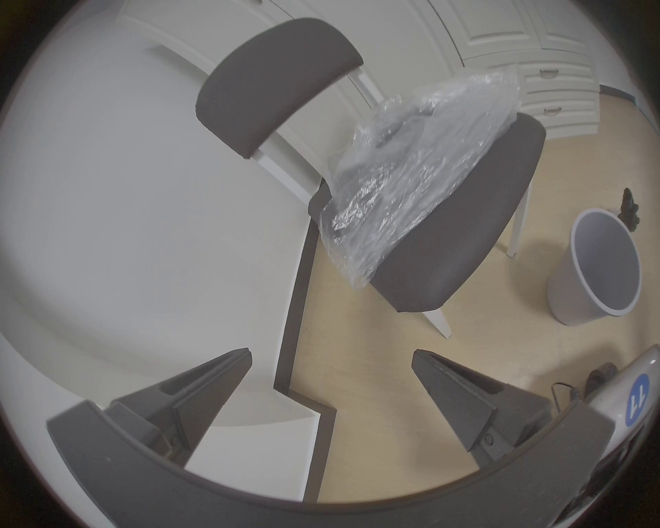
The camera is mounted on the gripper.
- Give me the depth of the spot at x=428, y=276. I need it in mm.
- 159 mm
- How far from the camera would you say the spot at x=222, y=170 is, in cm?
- 68.2 cm
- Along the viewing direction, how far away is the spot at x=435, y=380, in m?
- 0.066 m
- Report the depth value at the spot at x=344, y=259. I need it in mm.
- 188 mm
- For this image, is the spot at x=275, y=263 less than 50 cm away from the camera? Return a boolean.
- false
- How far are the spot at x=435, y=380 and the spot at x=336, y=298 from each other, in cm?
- 74.5 cm
